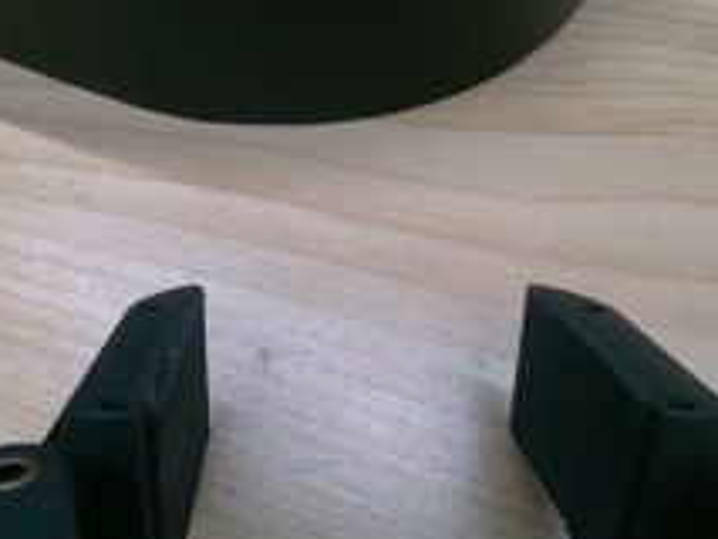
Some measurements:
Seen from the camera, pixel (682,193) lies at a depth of 0.139 meters.
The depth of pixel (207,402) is 0.106 meters.
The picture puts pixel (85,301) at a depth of 0.118 meters.
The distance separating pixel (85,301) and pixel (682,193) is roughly 0.107 meters.
